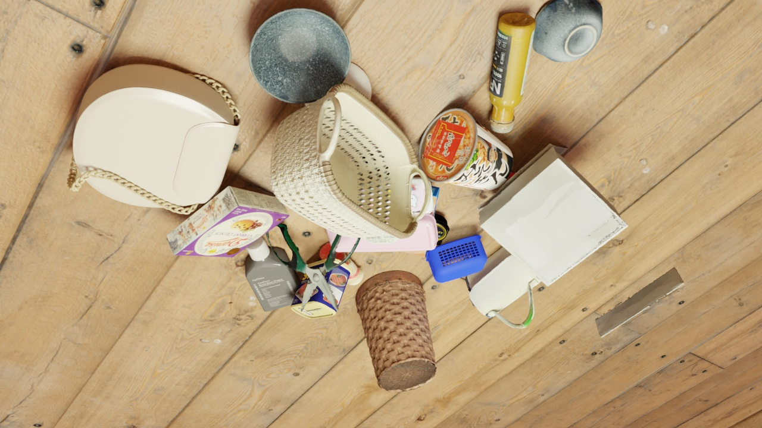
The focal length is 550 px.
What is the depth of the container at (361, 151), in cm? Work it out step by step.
Edges: (270, 183), (430, 183)
Physical size ≈ 23.6 cm
Apparent size = 430 − 270 = 160 px
Distance = focal length × physical size ÷ apparent size = 550 × 23.6 ÷ 160 = 81.1 cm
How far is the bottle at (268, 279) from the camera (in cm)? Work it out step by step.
Edges: (254, 241), (288, 306)
Physical size ≈ 13.9 cm
Apparent size = √((288 − 254)² + (306 − 241)²) = 73 px
Distance = focal length × physical size ÷ apparent size = 550 × 13.9 ÷ 73 = 104.7 cm
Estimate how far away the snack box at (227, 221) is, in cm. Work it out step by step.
Edges: (181, 255), (269, 195)
Physical size ≈ 17.7 cm
Apparent size = √((269 − 181)² + (255 − 195)²) = 107 px
Distance = focal length × physical size ÷ apparent size = 550 × 17.7 ÷ 107 = 91.0 cm
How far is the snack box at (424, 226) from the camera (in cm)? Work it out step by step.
Edges: (438, 187), (392, 251)
Physical size ≈ 14.6 cm
Apparent size = √((438 − 392)² + (251 − 187)²) = 79 px
Distance = focal length × physical size ÷ apparent size = 550 × 14.6 ÷ 79 = 101.6 cm
